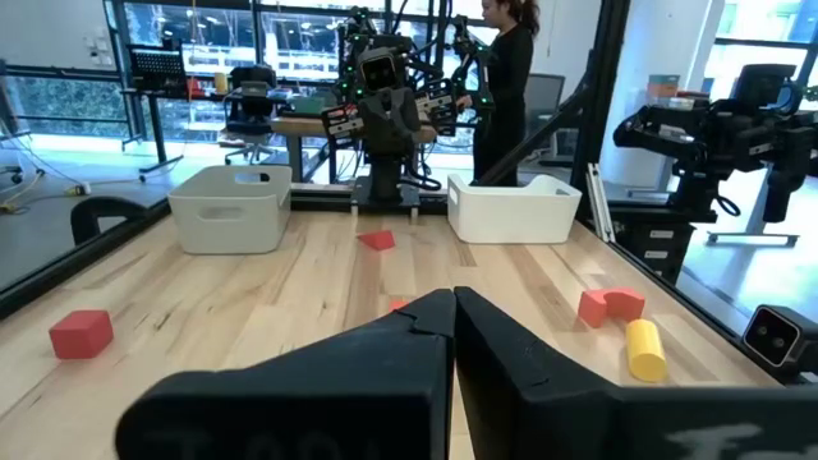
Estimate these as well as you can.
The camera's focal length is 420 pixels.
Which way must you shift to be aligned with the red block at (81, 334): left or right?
left
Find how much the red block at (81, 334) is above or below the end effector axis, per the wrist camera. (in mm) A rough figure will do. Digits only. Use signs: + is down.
+143
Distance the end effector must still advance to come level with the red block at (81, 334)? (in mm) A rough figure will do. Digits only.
200
